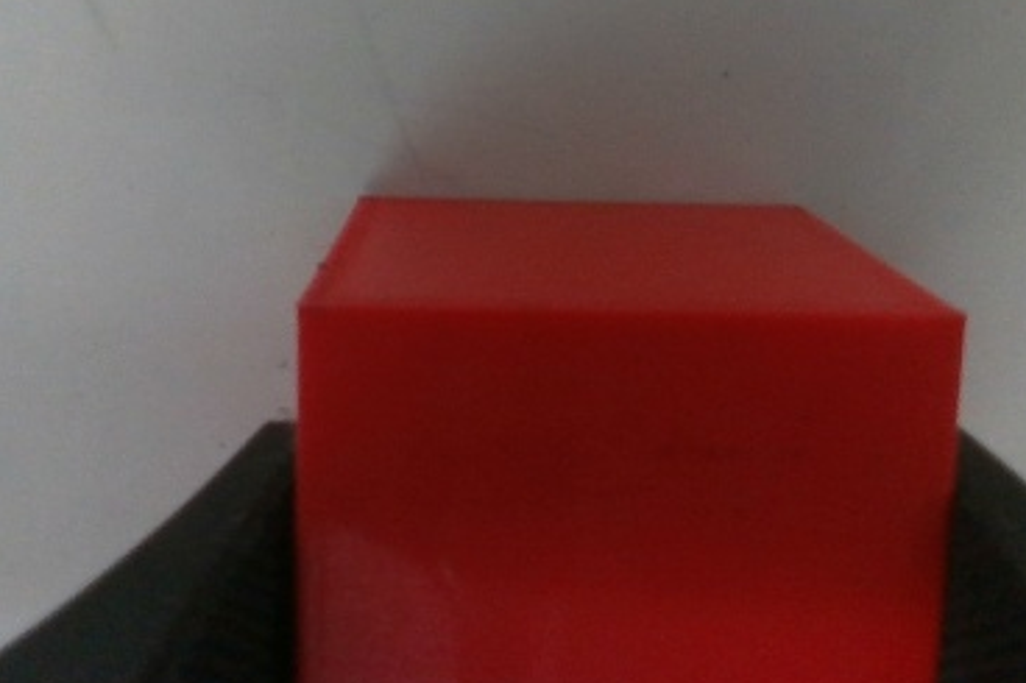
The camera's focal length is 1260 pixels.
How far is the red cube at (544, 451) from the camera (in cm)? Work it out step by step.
True span ≈ 5.3 cm
Edges: (300, 447), (952, 458)
Span in pixels = √((952 - 300)² + (458 - 447)²) = 652 px
Distance from the camera = focal length · true span / span in pixels = 1260 · 5.3 / 652 = 10.2 cm
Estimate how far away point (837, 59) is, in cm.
14.3
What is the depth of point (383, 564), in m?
0.10
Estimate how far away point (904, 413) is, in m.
0.10
